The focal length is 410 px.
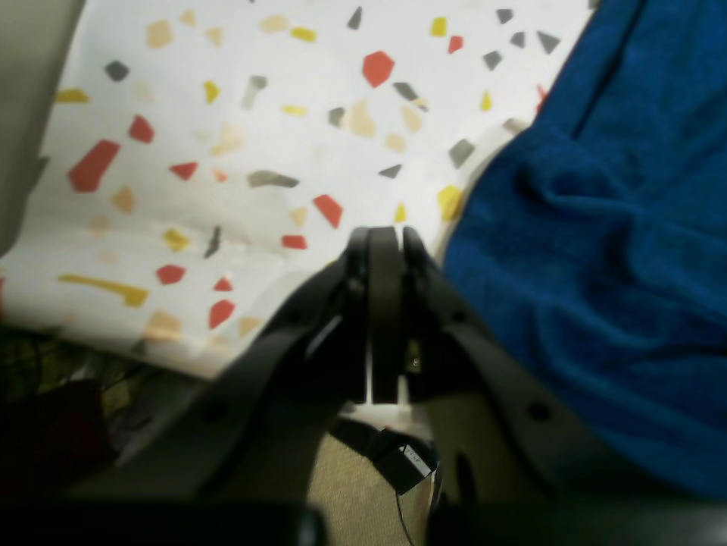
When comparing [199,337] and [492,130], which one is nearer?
[199,337]

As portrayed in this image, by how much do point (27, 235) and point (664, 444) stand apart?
25.5cm

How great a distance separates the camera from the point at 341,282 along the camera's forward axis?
3.92 inches

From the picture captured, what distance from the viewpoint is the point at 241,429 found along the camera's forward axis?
0.202 ft

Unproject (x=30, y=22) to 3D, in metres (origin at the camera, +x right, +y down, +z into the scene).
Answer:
(-0.128, -0.097, 0.163)

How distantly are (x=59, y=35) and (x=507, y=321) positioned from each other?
0.206 meters

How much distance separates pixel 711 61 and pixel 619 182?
0.223 ft

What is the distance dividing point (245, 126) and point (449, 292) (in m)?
0.113

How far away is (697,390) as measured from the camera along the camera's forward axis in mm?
158

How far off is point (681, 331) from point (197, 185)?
19.9 cm

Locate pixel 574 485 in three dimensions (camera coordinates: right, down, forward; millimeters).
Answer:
(27, 27, 51)

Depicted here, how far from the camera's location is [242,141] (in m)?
0.163

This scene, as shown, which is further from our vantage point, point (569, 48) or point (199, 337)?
point (569, 48)

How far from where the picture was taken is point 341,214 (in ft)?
0.542

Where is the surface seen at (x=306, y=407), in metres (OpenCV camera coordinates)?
(-0.012, 0.027, 0.084)

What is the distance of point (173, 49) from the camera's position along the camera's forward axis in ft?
0.517

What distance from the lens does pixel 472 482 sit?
0.075 meters

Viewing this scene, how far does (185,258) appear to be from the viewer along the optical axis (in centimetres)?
15.7

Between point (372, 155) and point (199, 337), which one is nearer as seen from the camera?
point (199, 337)

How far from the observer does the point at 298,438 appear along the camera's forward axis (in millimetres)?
81

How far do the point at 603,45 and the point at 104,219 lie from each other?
208mm
